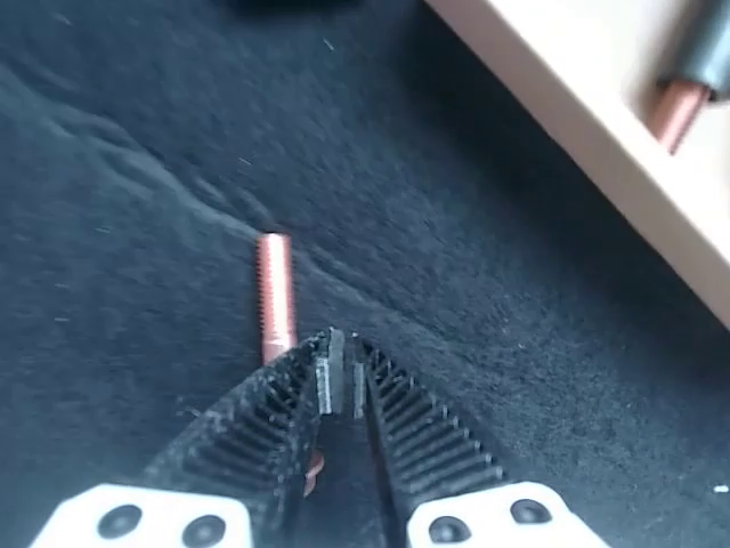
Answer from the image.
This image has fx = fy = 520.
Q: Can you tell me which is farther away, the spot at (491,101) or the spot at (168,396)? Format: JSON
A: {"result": "spot at (168,396)"}
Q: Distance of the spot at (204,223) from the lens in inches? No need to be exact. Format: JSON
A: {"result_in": 6}
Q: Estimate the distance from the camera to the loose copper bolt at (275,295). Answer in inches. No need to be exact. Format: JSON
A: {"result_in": 6}
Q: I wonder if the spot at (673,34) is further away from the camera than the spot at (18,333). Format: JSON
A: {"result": false}
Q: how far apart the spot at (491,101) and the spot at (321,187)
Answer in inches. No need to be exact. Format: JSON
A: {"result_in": 2}
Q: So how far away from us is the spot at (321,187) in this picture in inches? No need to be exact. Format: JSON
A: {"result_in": 6}
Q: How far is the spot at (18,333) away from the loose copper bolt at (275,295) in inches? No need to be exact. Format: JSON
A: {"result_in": 3}
